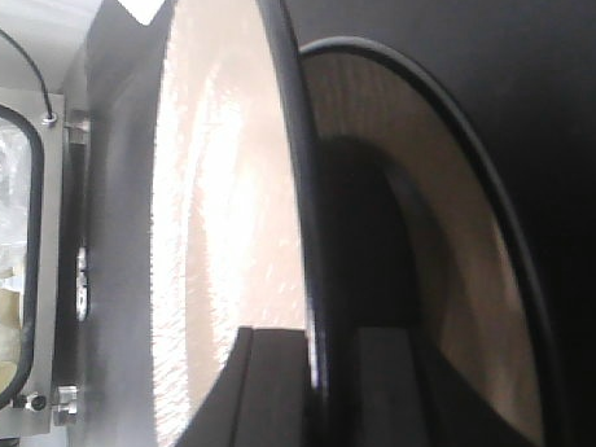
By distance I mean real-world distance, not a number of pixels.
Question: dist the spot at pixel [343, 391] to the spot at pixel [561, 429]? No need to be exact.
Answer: About 0.06 m

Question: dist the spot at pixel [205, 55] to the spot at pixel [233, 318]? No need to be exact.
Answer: About 0.09 m

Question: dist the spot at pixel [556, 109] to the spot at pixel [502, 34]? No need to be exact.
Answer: About 0.04 m

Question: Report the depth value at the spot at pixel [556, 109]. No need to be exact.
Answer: About 0.17 m

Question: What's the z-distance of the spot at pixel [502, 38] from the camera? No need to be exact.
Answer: About 0.19 m

